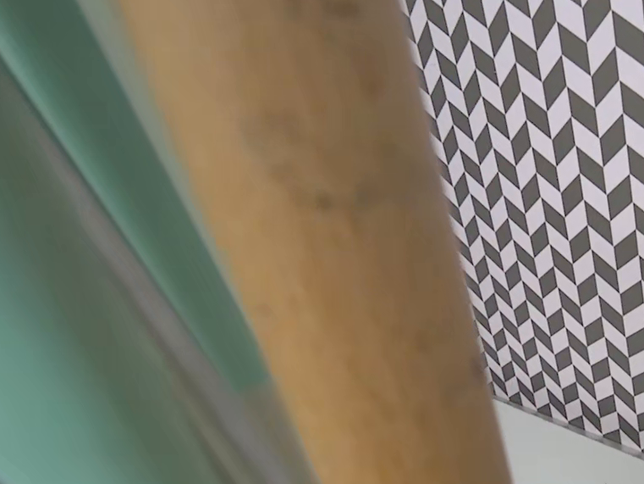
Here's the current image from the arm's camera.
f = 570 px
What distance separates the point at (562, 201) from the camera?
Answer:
about 0.435 m
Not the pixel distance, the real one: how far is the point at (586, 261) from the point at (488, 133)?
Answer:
about 0.134 m
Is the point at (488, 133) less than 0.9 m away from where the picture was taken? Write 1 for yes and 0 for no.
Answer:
1
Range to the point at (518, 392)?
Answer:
about 0.589 m
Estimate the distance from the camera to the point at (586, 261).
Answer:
about 0.430 m
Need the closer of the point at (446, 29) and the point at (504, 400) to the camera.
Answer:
the point at (446, 29)
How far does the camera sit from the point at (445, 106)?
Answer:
about 0.540 m
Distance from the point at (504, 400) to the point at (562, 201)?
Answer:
about 0.273 m
